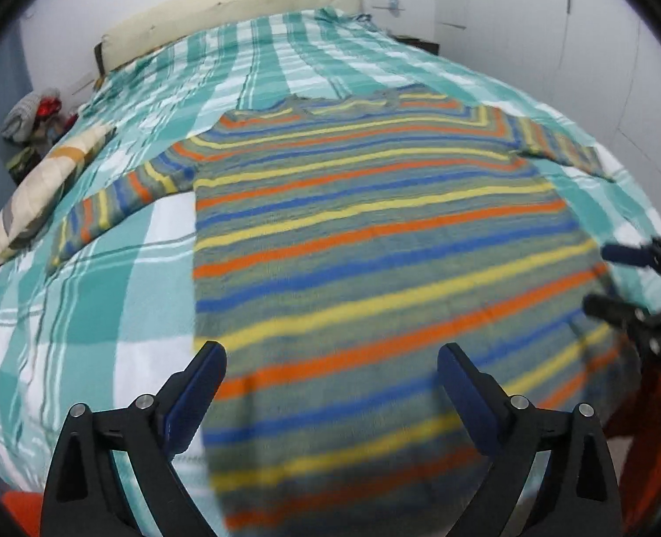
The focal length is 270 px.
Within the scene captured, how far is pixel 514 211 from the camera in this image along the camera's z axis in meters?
0.20

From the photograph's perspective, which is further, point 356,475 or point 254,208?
point 254,208

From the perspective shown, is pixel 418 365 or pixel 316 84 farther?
pixel 316 84

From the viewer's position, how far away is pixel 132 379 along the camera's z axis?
13.6cm

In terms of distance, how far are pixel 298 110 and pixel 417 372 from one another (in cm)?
35.8

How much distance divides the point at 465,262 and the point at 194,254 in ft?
0.66

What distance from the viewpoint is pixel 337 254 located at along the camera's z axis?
0.18 m

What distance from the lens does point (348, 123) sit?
0.977 feet

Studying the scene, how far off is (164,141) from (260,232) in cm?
29.8

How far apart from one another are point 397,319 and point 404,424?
0.203 ft

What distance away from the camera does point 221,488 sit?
100 millimetres

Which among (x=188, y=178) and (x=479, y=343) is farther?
(x=188, y=178)

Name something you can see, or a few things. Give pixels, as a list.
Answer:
- teal plaid bedspread (92, 303)

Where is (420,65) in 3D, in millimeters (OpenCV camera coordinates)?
(236, -535, 539)

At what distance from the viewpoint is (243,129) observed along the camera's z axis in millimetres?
308

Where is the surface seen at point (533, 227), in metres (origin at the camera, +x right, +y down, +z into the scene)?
(0.184, -0.038, 0.194)

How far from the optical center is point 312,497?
9.9cm

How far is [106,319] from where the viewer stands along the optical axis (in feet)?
0.52
